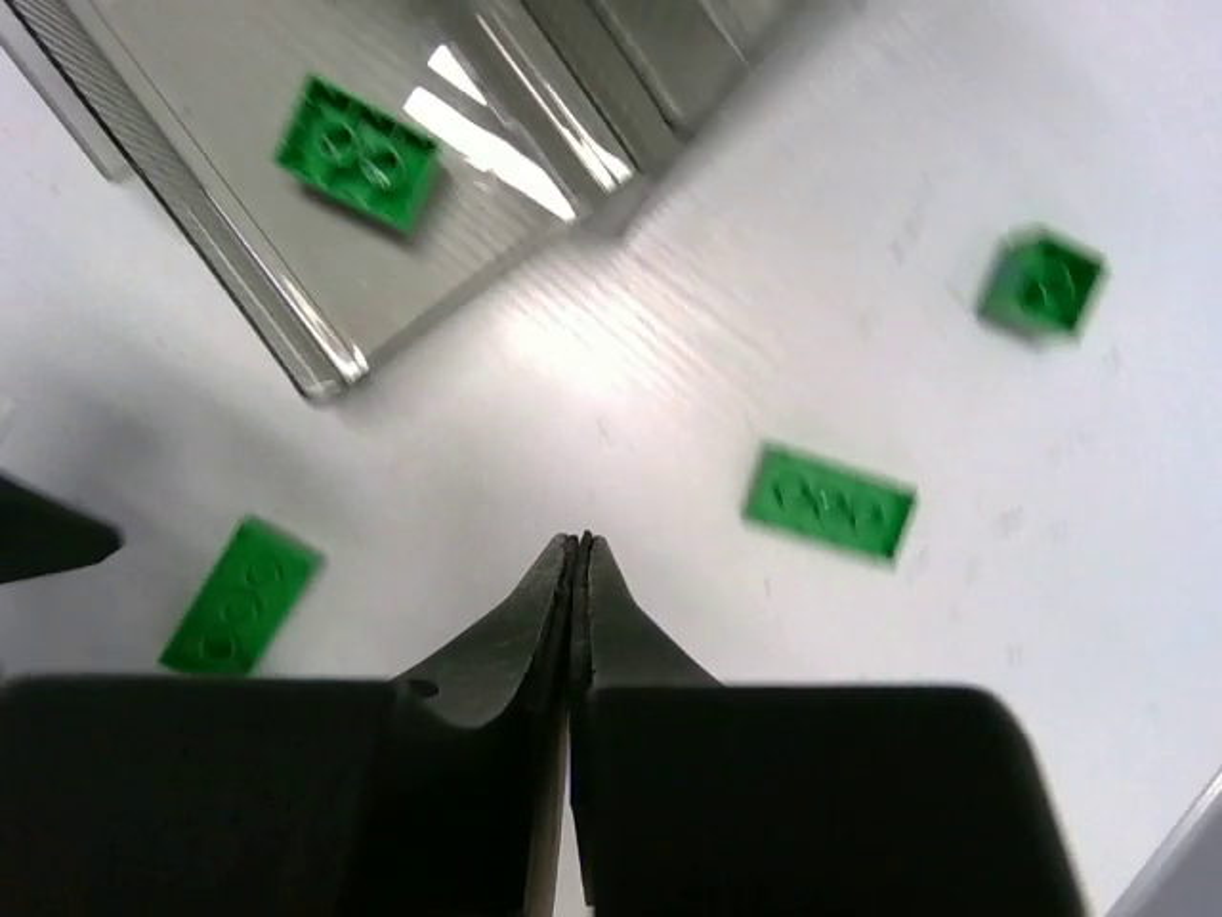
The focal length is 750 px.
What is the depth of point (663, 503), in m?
0.299
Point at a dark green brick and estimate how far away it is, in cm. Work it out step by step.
Location: (346, 148)
Endpoints: (291, 121), (429, 190)
Span in pixels = √((429 − 291)² + (190 − 121)²) = 154 px
True span ≈ 4.9 cm
Distance from the camera = focal length × true span / span in pixels = 750 × 4.9 / 154 = 23.9 cm
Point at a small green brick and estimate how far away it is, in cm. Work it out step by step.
Location: (264, 568)
Endpoints: (202, 586), (276, 630)
Span in pixels = √((276 − 202)² + (630 − 586)²) = 86 px
True span ≈ 3.1 cm
Distance from the camera = focal length × true span / span in pixels = 750 × 3.1 / 86 = 27.0 cm
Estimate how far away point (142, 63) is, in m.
0.258
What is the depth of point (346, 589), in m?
0.290
